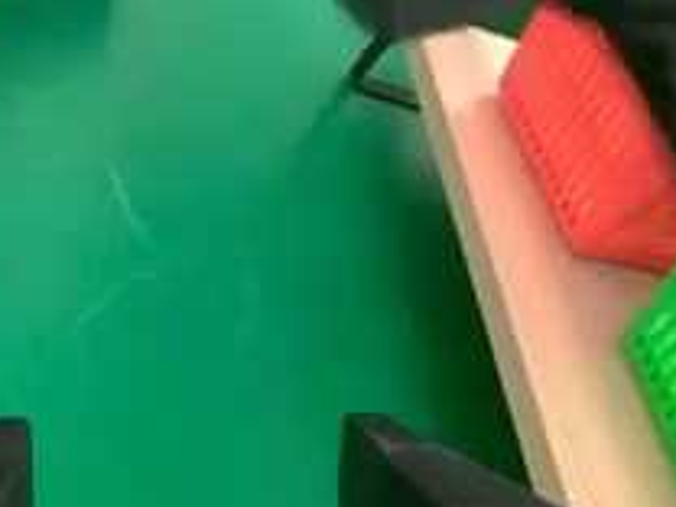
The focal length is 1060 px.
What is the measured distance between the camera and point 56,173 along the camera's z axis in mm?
356

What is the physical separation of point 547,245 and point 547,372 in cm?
6.0

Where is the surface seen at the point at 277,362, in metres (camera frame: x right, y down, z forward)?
(-0.021, 0.037, 0.361)

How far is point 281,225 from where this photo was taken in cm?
40.3

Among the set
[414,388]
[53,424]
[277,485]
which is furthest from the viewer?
[414,388]

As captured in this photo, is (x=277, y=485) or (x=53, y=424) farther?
(x=277, y=485)

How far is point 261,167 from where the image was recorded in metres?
0.42

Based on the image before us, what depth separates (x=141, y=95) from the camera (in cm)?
40.6

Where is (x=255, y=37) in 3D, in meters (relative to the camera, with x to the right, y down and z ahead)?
(-0.038, -0.095, 0.472)

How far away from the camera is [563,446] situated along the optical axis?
13.42 inches

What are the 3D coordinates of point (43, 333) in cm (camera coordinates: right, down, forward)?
(-9.0, 2.4, 31.3)

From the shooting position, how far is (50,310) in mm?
320

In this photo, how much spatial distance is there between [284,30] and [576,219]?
0.16m

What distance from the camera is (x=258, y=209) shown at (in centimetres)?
40.3

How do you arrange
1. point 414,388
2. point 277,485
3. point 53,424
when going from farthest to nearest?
1. point 414,388
2. point 277,485
3. point 53,424

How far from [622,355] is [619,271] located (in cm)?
4.2

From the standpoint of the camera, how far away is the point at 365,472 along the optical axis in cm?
10.1

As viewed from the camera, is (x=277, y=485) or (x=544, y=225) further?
(x=544, y=225)

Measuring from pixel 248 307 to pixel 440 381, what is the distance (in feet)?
0.26

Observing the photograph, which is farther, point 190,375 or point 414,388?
point 414,388

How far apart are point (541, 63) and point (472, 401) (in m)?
0.13

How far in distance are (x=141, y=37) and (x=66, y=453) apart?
0.20m

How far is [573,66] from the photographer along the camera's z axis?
408mm
